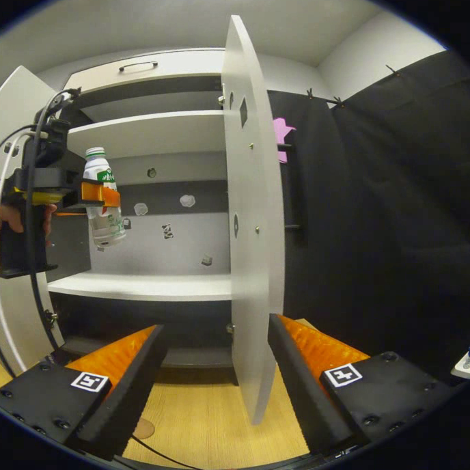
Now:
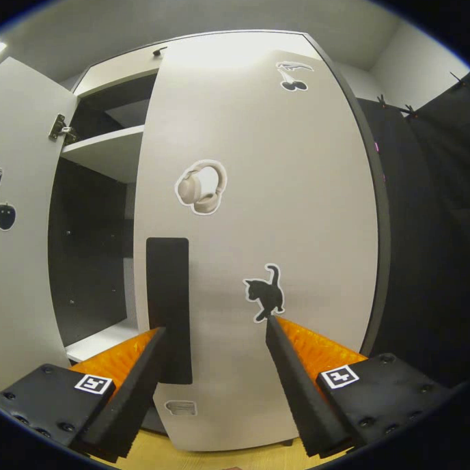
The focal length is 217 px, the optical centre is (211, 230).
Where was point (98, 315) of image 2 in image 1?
[72, 268]
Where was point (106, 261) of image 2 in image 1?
[77, 224]
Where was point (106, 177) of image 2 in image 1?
[79, 157]
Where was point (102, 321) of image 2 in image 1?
[74, 273]
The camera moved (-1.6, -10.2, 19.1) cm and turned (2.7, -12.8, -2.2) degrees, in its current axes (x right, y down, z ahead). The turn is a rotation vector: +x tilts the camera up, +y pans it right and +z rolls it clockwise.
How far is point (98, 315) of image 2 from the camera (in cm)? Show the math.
In image 1: (72, 268)
Lens distortion: too large to triangulate
Depth by eye ≈ 48.0 cm
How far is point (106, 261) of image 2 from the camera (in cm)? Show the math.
In image 1: (77, 224)
Lens distortion: too large to triangulate
Depth by eye ≈ 53.7 cm
